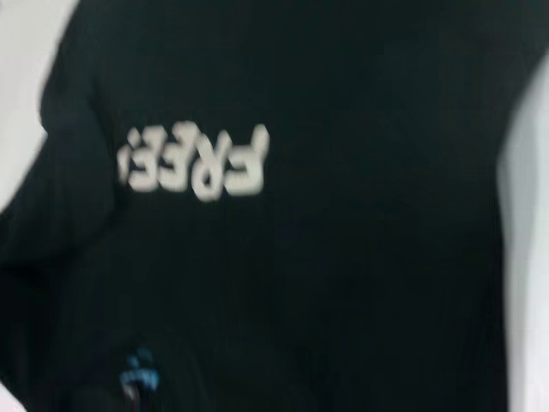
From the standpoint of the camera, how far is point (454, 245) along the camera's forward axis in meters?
0.263

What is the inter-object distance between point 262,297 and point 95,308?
17.9cm

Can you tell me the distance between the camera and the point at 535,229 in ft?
0.795

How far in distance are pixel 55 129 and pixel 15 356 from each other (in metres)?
0.235

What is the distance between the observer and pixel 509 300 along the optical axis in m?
0.243

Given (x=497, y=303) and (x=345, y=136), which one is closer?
(x=497, y=303)

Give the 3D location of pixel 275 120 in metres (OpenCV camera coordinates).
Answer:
(-0.003, -0.061, 0.361)

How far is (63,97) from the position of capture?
56.2 cm

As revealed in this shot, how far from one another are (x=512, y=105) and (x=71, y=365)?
14.97 inches

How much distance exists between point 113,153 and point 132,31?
0.415 ft

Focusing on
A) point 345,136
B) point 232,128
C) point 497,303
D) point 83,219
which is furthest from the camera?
point 83,219

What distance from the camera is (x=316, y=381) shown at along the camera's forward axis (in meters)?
0.297

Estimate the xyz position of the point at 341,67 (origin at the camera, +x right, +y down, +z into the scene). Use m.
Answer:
(0.040, -0.090, 0.336)

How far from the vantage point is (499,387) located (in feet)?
0.796

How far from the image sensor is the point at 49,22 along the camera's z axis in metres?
0.642

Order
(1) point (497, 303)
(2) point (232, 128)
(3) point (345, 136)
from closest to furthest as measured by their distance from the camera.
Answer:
(1) point (497, 303)
(3) point (345, 136)
(2) point (232, 128)

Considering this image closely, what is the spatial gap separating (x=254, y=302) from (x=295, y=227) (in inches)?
2.21

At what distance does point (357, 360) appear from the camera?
285 millimetres

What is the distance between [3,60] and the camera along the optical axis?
708mm

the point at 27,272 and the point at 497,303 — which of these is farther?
the point at 27,272

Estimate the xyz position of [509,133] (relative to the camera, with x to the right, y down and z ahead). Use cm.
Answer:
(11.3, -3.7, 25.8)

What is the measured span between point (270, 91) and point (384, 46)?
0.089 metres

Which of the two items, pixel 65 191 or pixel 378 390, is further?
pixel 65 191
